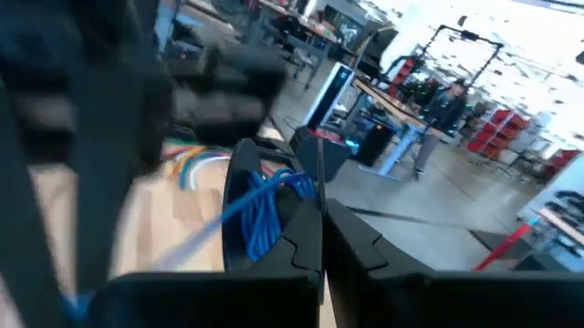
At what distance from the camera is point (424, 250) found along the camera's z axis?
2433 mm

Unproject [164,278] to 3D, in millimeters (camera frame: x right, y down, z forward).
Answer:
(-15, 14, 34)

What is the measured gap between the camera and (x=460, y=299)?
0.110 ft

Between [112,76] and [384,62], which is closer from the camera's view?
[112,76]

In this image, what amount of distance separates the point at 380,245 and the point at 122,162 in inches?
2.83

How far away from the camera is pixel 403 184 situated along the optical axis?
355.3 centimetres

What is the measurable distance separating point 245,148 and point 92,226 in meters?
0.076

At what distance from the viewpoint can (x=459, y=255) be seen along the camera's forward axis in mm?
2640

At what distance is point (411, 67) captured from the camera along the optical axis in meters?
3.576

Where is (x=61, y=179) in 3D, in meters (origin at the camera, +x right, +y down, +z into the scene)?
(-0.298, 0.023, 0.377)

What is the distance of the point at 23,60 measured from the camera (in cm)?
8.5

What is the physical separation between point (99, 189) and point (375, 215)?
2624 millimetres

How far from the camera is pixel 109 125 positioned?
0.279ft

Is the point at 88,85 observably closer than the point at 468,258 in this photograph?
Yes

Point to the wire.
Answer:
[262, 221]

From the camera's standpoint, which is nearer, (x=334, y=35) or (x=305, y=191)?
(x=305, y=191)

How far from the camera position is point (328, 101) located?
2.531m

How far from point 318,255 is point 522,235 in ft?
10.541
